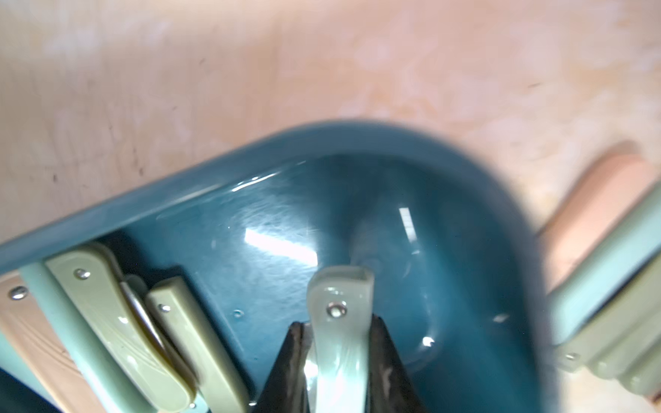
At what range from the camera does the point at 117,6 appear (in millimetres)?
96

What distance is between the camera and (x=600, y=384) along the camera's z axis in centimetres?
17.1

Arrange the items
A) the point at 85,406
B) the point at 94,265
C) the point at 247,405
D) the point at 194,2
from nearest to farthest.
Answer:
the point at 194,2
the point at 94,265
the point at 85,406
the point at 247,405

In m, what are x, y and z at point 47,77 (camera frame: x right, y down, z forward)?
(-0.117, -0.050, 0.105)

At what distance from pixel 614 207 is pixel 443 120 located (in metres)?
0.098

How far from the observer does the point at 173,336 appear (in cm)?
14.0

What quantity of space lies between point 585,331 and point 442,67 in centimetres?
16.3

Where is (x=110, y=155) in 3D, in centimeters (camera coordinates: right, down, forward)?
(-10.1, -2.2, 11.7)

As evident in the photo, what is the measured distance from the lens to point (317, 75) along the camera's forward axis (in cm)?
10.4

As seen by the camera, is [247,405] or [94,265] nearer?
[94,265]

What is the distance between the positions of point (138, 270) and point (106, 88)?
0.084 metres

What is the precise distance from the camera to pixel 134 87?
106mm

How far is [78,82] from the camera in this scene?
0.106 m

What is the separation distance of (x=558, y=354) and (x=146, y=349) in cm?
22.9

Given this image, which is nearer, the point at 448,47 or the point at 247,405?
the point at 448,47

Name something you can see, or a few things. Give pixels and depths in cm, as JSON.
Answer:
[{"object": "pale green fruit knife", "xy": [340, 297], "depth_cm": 7.9}]

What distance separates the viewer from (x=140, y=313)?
0.421 ft

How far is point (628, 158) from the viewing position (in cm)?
11.2
